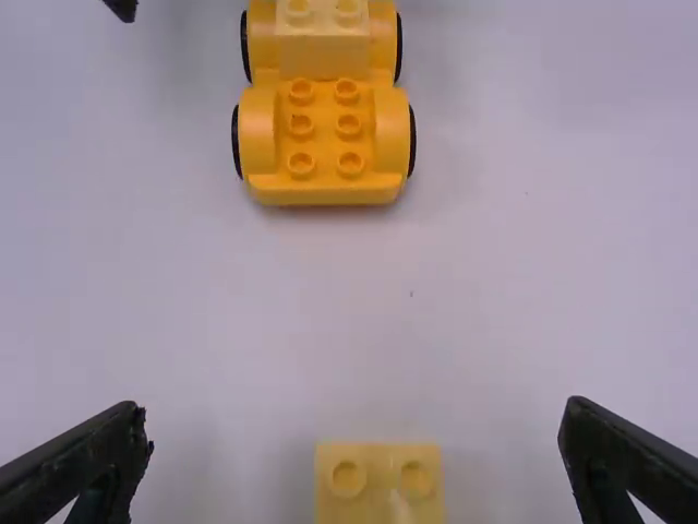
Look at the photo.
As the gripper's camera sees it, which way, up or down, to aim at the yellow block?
Down
